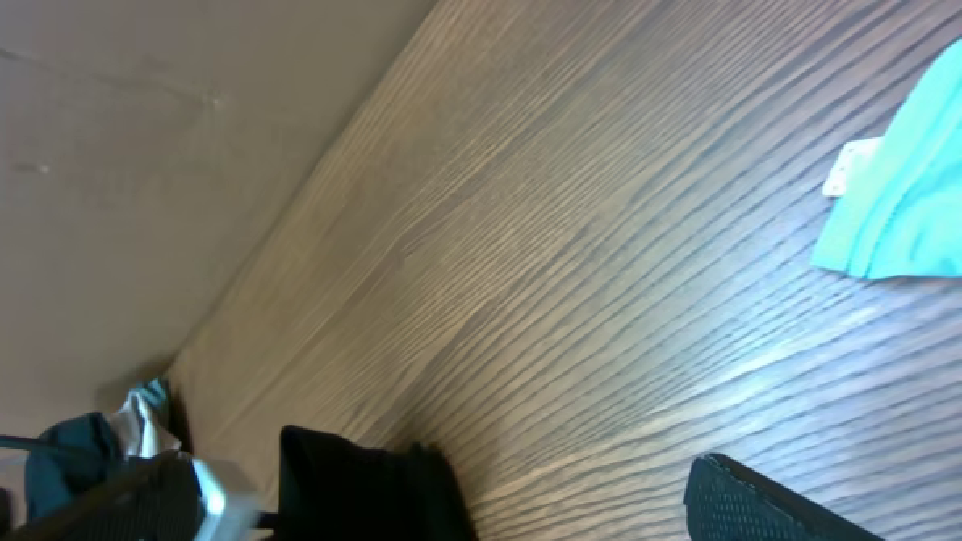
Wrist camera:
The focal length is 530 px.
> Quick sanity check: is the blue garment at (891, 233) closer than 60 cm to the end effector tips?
Yes.
